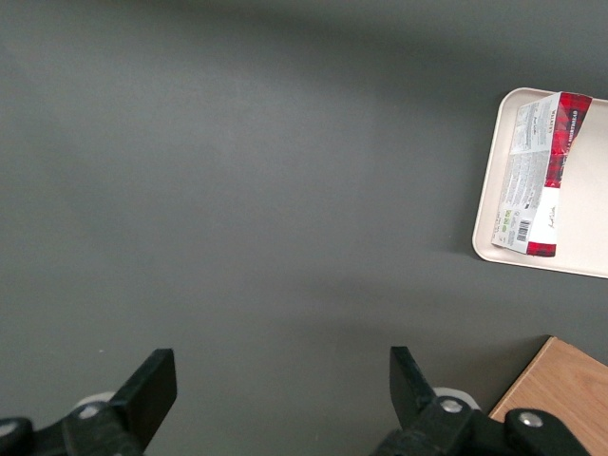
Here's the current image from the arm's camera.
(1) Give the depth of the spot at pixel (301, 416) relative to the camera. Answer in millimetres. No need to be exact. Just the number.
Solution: 625
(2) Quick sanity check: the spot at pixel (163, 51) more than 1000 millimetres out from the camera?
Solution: no
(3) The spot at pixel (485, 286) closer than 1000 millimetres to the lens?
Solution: yes
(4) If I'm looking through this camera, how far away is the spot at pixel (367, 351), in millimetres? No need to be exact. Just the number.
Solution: 609
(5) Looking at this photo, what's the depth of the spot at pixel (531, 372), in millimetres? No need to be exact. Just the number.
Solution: 589
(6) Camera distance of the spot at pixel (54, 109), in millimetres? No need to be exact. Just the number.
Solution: 558
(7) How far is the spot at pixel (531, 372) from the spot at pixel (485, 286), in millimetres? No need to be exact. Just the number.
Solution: 157
